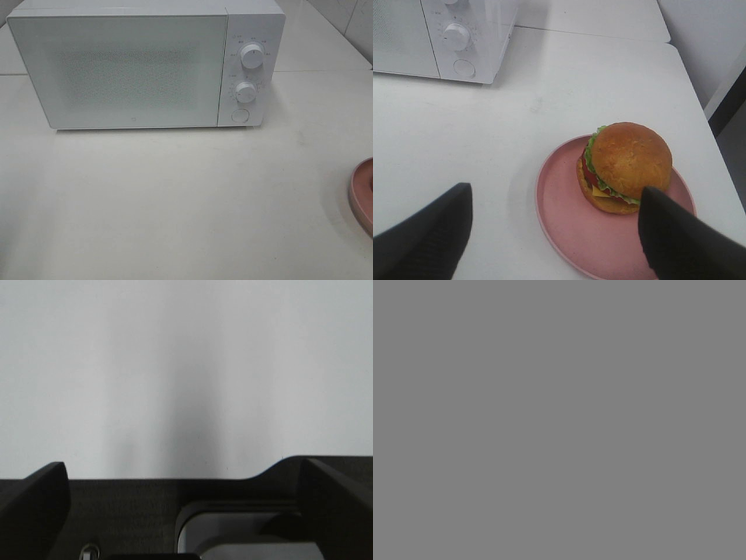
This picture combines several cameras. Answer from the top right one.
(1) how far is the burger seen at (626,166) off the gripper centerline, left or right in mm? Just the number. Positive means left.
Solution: -79
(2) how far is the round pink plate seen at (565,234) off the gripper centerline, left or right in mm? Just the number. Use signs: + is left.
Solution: -11
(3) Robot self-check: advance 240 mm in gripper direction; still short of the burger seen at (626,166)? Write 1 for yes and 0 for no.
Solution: 0
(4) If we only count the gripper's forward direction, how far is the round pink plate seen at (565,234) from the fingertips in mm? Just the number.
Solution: 181
